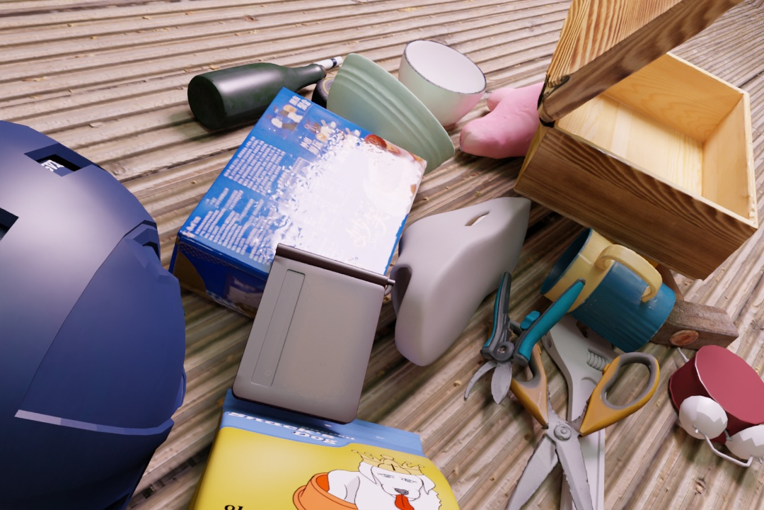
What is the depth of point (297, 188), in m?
0.534
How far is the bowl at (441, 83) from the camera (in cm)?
84.2
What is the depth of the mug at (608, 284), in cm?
63.2
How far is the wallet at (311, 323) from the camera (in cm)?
46.9
